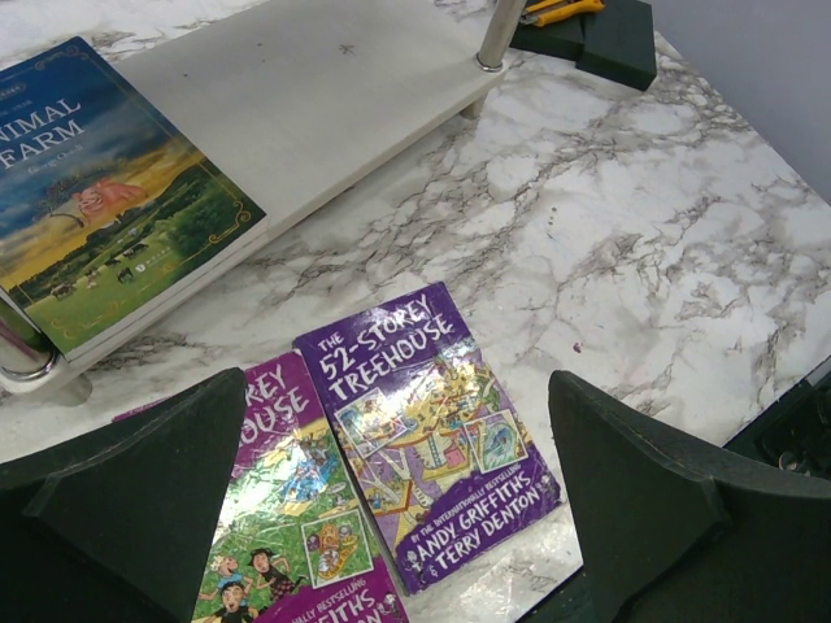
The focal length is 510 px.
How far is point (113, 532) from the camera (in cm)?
8.4
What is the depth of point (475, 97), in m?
0.496
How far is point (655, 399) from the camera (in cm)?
45.5
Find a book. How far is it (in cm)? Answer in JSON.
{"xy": [455, 476], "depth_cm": 36.2}
